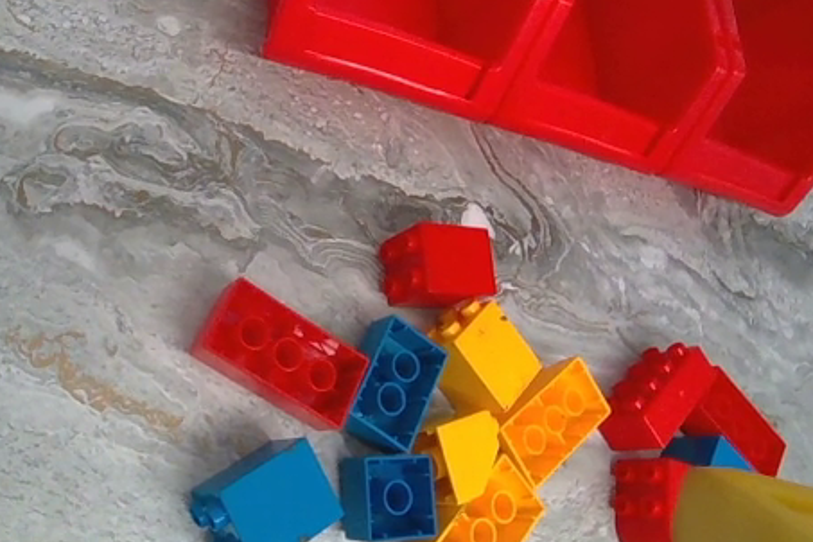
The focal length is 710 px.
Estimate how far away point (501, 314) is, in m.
0.314
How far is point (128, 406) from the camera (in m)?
0.263
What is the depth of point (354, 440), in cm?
29.8
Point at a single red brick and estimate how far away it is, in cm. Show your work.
Location: (440, 261)
Endpoints: (381, 275), (492, 251)
Apparent size = √((492 − 381)² + (275 − 251)²) = 114 px
Real size ≈ 5.1 cm
Distance from the camera = focal length × real size ÷ apparent size = 710 × 5.1 ÷ 114 = 31.8 cm
